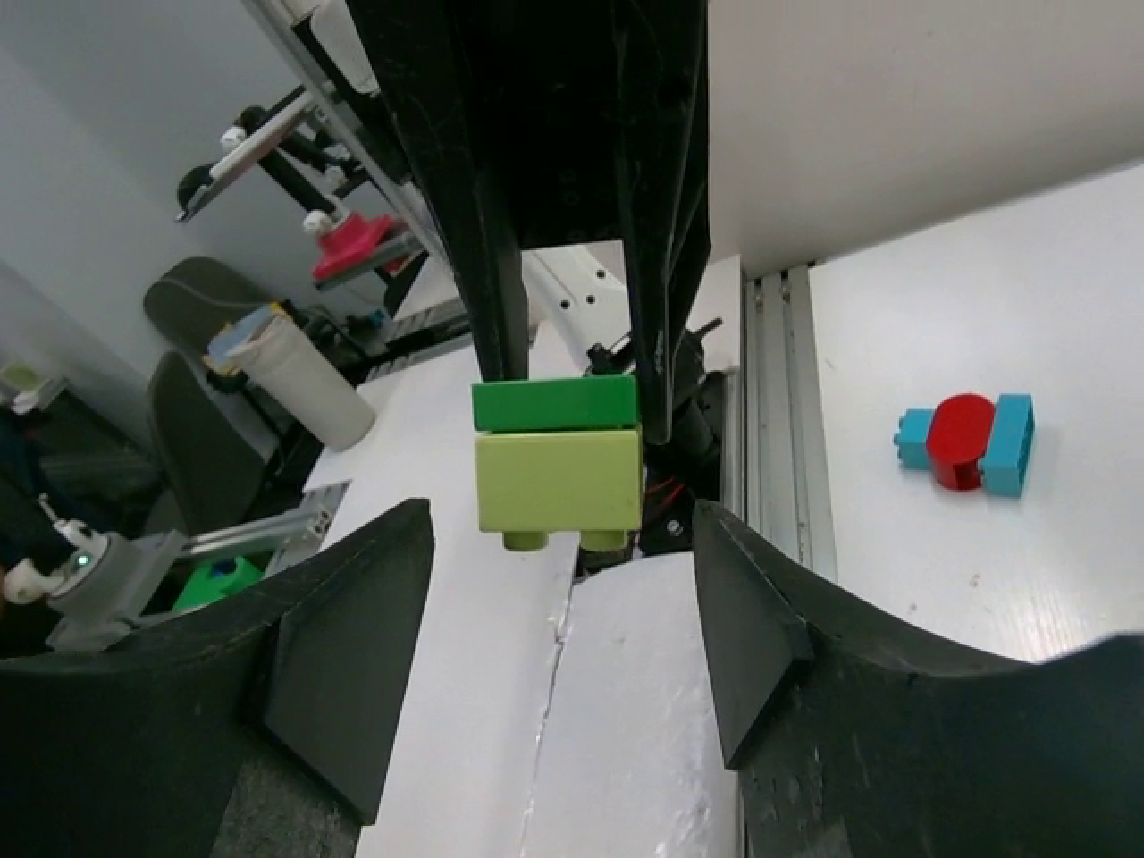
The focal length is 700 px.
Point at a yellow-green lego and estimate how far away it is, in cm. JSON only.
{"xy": [546, 483], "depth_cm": 13.3}
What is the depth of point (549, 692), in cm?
53.0
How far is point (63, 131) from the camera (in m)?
2.341
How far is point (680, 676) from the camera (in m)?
0.479
